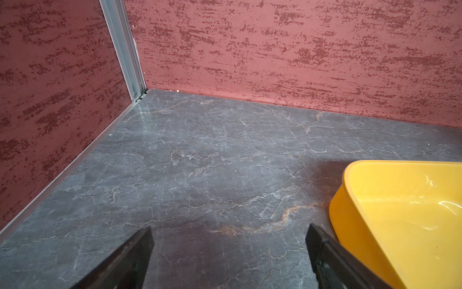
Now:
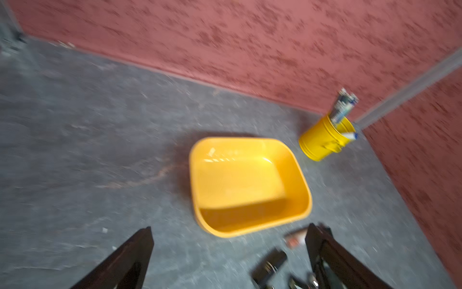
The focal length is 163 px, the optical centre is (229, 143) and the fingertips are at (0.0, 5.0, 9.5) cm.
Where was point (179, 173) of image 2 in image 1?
[311, 218]
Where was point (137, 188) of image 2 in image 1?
[258, 238]
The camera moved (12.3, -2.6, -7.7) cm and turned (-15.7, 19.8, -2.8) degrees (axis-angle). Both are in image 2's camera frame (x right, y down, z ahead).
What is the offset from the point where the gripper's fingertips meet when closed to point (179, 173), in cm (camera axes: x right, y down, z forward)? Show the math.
Match in image 1: (311, 218)
Lens distortion: small
Without the rotation = (311, 218) rotated by (15.7, -19.8, 2.8) degrees = (243, 166)
Disparity in x = 243 - 179 = 64 px
Pixels from centre = 243 - 229 = 14 px
Depth = (focal length * move right - pixels from centre * move ahead) / disparity = (163 * 12.3 - 14 * (-7.7)) / 64 = (2004.9 - (-107.8)) / 64 = 2112.7 / 64 = 33.0 cm
Right of the camera ~ -10.1 cm
Down from the camera ~ 5.7 cm
Offset = (right, down, depth) - fingertips = (-10.1, 5.7, 33.0) - (0.0, 5.0, 9.5) = (-10.1, 0.7, 23.5) cm
Would closing now pinch that exact spot? no
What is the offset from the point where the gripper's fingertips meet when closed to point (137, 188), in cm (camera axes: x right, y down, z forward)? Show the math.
Match in image 1: (258, 238)
Lens distortion: small
Without the rotation = (258, 238) rotated by (15.7, -19.8, 2.8) degrees = (198, 185)
Disparity in x = 198 - 137 = 61 px
Pixels from centre = 198 - 229 = -31 px
Depth = (focal length * move right - pixels from centre * move ahead) / disparity = (163 * 12.3 - (-31) * (-7.7)) / 61 = (2004.9 - 238.7) / 61 = 1766.2 / 61 = 29.0 cm
Right of the camera ~ -16.5 cm
Down from the camera ~ 7.5 cm
Offset = (right, down, depth) - fingertips = (-16.5, 7.5, 29.0) - (0.0, 5.0, 9.5) = (-16.5, 2.5, 19.5) cm
Would closing now pinch that exact spot? no
